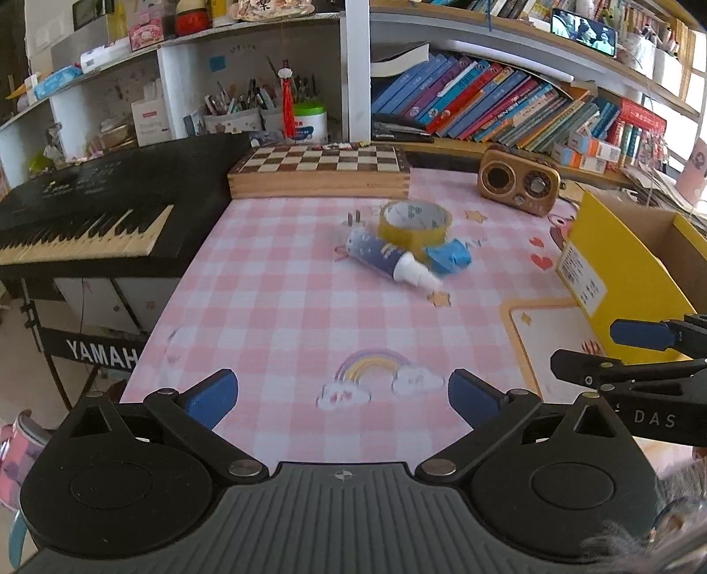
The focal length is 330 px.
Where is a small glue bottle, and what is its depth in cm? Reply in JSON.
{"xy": [398, 264], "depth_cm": 32.8}
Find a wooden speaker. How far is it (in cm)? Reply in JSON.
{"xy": [526, 184], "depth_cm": 44.3}
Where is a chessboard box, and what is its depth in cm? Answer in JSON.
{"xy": [344, 174], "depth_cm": 46.8}
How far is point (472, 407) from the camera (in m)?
0.111
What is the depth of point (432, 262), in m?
0.357
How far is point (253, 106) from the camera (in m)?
0.671
